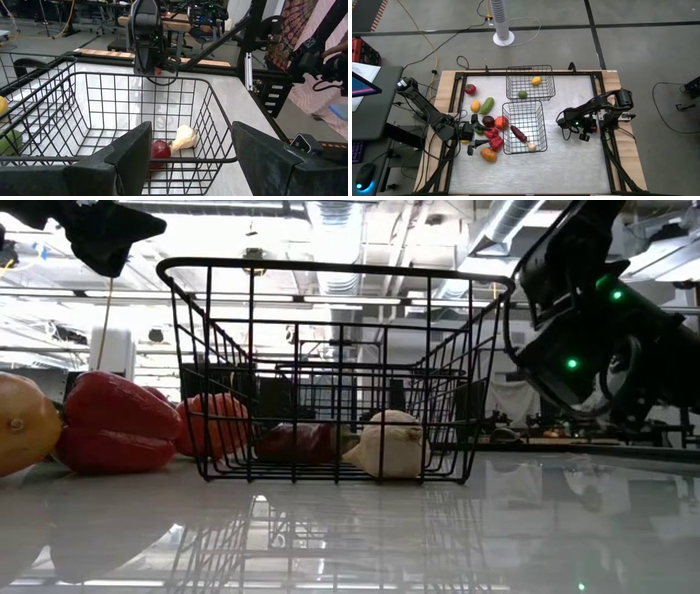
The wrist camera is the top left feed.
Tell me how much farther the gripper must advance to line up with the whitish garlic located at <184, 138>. The whitish garlic located at <184, 138> is 21.6 centimeters ahead.
